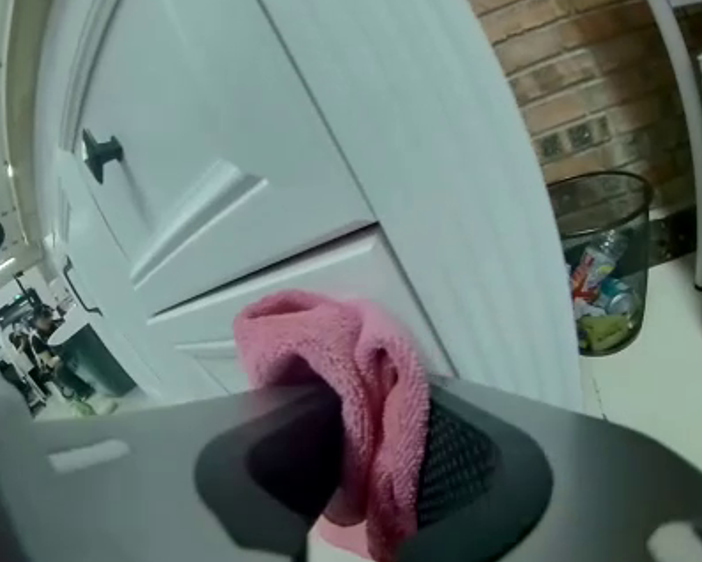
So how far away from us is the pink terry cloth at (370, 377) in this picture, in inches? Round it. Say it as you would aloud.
four inches
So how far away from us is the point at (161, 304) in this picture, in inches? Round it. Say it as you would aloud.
eight inches
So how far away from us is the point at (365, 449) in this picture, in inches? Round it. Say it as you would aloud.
four inches
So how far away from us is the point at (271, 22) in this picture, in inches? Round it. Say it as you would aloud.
two inches
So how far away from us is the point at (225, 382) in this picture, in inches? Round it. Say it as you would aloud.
ten inches
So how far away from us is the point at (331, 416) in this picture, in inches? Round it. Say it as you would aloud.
three inches
